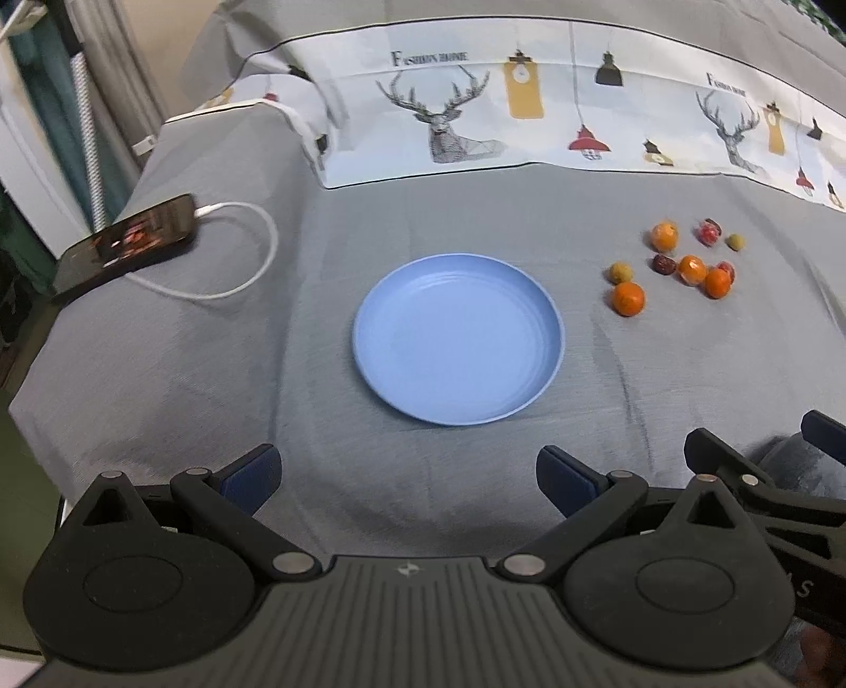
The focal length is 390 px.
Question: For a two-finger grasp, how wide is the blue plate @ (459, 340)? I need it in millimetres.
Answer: 200 mm

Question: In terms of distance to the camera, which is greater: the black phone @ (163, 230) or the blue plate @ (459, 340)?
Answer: the blue plate

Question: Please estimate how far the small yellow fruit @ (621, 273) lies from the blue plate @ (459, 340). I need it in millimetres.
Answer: 210 mm

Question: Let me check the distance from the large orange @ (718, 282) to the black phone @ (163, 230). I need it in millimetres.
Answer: 595 mm

